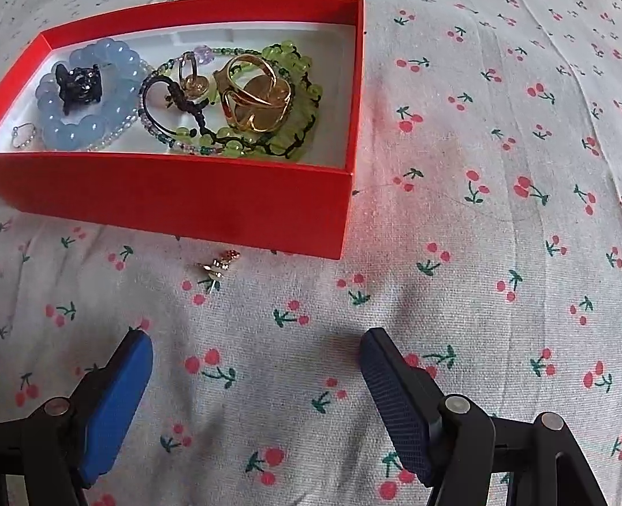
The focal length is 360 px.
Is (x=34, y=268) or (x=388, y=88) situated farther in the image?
(x=388, y=88)

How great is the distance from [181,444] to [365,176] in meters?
0.128

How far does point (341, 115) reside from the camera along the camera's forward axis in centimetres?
11.1

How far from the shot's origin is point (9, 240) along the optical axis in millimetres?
138

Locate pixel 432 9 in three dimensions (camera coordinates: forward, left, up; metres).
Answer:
(0.178, -0.083, 0.150)

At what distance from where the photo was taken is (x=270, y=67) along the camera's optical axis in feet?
0.378

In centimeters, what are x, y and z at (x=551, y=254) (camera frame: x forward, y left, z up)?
(12.4, -10.1, -0.2)

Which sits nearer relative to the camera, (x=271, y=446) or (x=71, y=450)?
(x=71, y=450)

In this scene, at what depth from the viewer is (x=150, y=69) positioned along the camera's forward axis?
0.130 metres

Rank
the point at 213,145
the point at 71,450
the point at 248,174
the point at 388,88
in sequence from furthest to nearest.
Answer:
the point at 388,88, the point at 213,145, the point at 248,174, the point at 71,450

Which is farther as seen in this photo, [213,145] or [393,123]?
[393,123]

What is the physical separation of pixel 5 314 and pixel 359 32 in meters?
0.199

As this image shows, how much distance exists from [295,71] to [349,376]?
11.0cm

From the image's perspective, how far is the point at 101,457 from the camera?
0.062 metres

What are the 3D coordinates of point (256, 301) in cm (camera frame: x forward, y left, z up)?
(12.6, 1.9, -1.8)

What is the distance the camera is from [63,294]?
129 millimetres

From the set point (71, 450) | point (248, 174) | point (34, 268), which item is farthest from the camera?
point (34, 268)

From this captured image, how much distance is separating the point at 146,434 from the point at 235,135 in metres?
0.112

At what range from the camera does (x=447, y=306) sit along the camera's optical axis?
0.393ft

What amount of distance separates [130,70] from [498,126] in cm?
17.3

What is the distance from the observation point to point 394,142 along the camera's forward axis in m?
0.152

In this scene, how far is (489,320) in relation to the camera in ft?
0.383

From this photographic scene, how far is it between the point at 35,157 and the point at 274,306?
0.333ft
